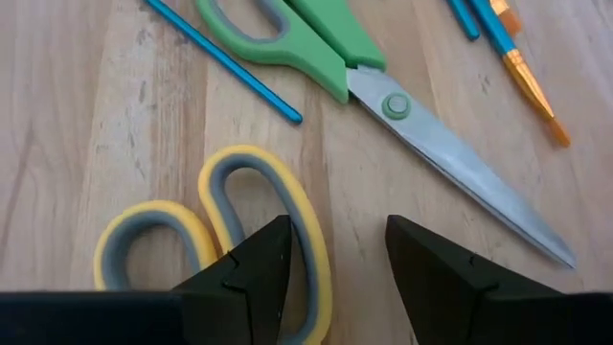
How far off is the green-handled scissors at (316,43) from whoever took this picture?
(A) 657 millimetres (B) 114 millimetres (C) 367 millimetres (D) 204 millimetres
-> B
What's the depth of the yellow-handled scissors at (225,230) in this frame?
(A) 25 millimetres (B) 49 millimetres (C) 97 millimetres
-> C
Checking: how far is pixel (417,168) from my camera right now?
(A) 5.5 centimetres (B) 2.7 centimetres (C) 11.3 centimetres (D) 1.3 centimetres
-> C
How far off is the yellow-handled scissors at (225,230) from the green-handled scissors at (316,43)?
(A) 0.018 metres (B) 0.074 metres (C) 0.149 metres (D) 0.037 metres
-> B
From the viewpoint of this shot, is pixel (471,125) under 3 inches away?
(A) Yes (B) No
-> B
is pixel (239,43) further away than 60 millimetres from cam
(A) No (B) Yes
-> B
